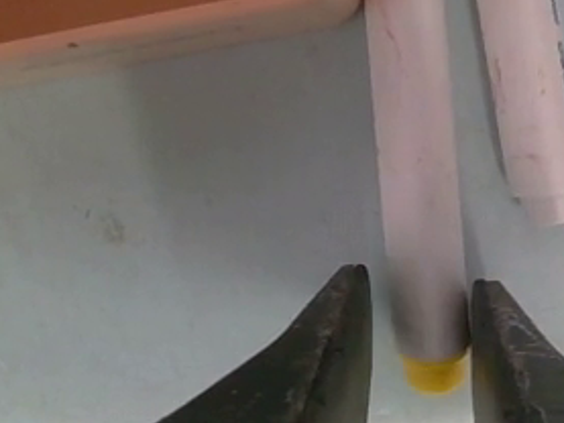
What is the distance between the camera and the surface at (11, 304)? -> 0.165 m
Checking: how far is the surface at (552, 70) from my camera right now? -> 0.135 m
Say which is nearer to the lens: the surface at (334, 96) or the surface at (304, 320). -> The surface at (304, 320)
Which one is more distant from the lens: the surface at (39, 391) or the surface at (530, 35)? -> The surface at (39, 391)
